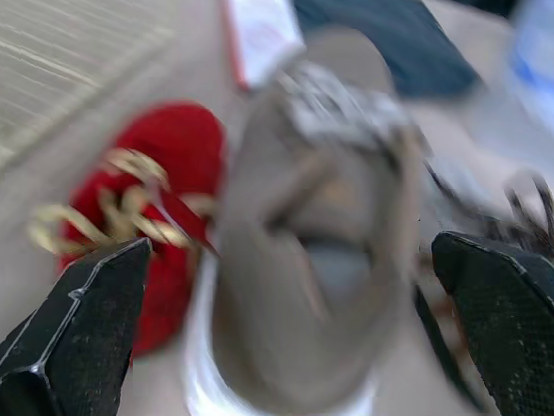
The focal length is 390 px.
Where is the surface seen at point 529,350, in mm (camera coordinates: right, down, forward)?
(44, 25, 69)

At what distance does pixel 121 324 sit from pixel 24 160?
0.658 ft

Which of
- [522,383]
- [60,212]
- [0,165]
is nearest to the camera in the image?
[522,383]

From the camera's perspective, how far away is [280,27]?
350mm

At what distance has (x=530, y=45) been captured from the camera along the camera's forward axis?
11.53 inches

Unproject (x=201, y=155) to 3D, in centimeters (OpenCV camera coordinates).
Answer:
(-4.6, -3.1, 23.1)

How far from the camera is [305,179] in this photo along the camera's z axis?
5.64 inches

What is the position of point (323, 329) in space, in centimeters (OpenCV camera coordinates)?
(1.4, 3.7, 11.9)

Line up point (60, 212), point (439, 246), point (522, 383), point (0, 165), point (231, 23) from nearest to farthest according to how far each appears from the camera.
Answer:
point (522, 383) < point (439, 246) < point (60, 212) < point (0, 165) < point (231, 23)

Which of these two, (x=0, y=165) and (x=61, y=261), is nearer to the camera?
(x=61, y=261)

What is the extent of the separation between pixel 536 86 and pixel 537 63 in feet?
0.103

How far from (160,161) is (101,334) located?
0.150 meters

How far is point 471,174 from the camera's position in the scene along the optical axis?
29.6 cm

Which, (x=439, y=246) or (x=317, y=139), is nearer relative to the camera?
(x=439, y=246)

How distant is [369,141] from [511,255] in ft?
0.303

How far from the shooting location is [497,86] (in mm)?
271

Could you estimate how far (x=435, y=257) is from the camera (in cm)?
10.2

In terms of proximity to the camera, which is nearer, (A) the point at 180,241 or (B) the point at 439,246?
(B) the point at 439,246

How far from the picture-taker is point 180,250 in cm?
16.8

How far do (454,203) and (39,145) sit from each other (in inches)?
10.84

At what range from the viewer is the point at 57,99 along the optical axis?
26.2cm

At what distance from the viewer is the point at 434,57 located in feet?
1.190

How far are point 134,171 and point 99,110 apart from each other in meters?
0.111
